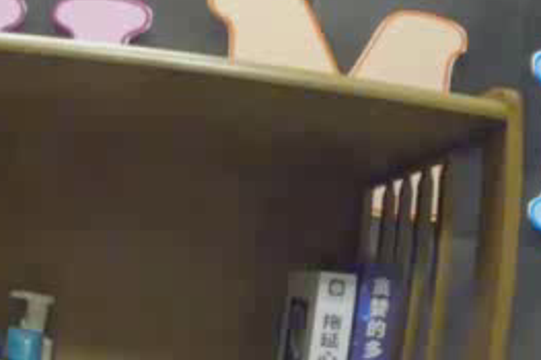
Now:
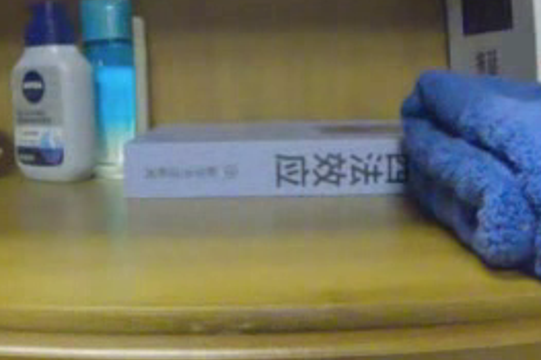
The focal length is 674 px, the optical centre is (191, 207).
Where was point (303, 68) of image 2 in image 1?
out of view
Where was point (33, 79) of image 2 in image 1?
out of view
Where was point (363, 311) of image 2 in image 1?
out of view
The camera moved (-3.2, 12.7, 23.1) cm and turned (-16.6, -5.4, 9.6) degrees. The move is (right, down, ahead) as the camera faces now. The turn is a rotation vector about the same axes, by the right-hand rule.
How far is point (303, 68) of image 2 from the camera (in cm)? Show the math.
Match in image 1: out of view, so can't triangulate
Depth ≈ 51.5 cm
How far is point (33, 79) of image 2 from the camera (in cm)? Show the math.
Match in image 1: out of view, so can't triangulate
Depth ≈ 43.8 cm
